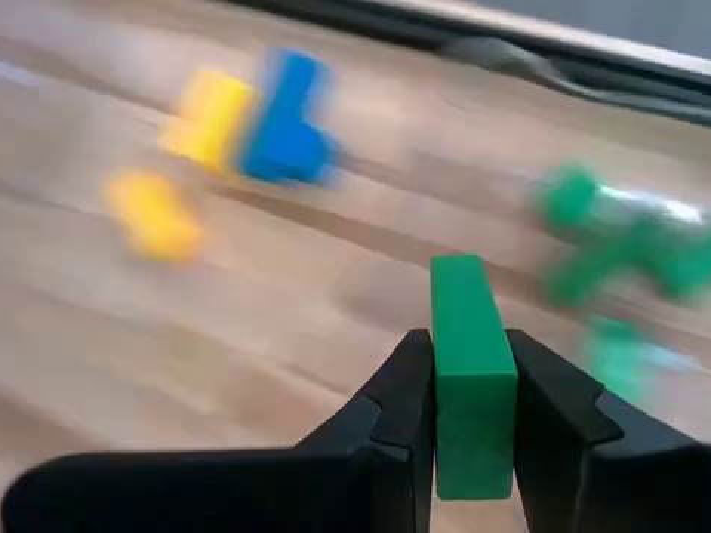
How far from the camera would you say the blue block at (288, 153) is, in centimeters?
30 centimeters.

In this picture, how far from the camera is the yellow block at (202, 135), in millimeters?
314 millimeters.

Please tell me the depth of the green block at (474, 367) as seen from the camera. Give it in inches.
3 inches.

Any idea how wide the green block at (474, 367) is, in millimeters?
14 millimeters.

